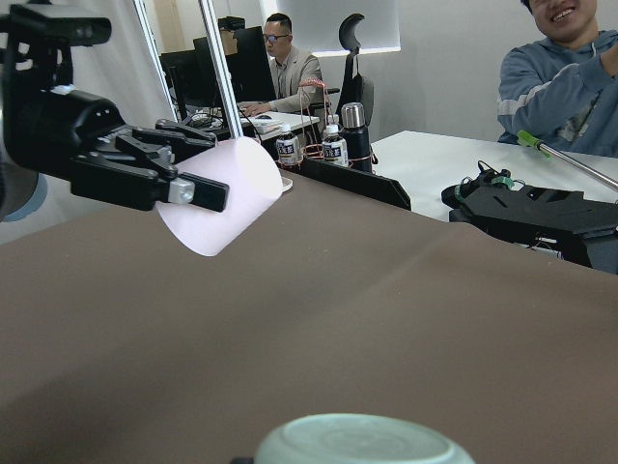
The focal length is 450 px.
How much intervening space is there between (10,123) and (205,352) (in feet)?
1.234

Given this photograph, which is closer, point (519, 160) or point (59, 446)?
point (59, 446)

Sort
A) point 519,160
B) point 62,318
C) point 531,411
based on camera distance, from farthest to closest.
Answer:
point 519,160
point 62,318
point 531,411

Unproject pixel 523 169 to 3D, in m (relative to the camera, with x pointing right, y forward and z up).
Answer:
(0.580, 1.213, 0.165)

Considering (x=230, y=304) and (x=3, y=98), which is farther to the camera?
(x=230, y=304)

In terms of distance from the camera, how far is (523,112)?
1.297m

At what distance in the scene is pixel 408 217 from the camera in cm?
86.2

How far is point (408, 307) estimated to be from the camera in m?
0.612

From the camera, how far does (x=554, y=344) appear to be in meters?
0.507

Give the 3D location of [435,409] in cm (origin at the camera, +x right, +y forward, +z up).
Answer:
(12.8, 45.7, -18.3)

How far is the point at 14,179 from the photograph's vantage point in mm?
350

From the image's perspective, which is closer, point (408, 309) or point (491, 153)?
point (408, 309)

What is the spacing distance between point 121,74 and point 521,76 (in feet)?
4.601

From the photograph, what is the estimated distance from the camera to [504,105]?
4.557 ft

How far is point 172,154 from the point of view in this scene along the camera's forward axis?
37.7cm

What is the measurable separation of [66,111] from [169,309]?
43.9 cm

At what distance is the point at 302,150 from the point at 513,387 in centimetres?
100.3

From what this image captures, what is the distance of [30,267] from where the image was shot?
3.120 feet

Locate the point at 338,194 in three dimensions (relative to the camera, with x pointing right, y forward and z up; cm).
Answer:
(6.5, 102.6, 8.2)

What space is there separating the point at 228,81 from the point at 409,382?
3.584 feet

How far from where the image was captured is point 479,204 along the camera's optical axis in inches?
31.85

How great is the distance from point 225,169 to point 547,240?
56.0cm

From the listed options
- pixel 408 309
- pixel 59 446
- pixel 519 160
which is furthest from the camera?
pixel 519 160
